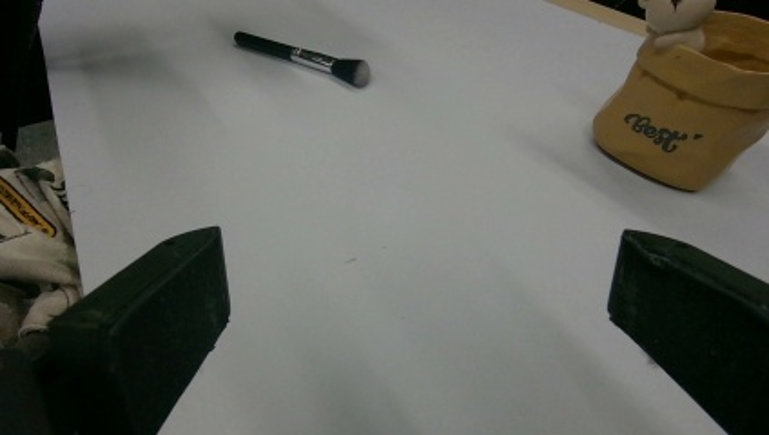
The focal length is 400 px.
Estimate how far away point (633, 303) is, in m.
0.085
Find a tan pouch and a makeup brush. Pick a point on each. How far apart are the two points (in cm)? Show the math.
Tan pouch: at (682, 118), depth ≈ 21.1 cm
Makeup brush: at (350, 69), depth ≈ 31.7 cm
Difference in the image plane ≈ 19.8 cm
Depth difference = 31.7 - 21.1 = 10.6 cm
Total distance = sqrt(difference in the image plane^2 + depth difference^2) = sqrt(19.8^2 + 10.6^2) = 22.5 cm
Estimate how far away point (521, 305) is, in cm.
18.5
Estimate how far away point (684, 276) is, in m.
0.072
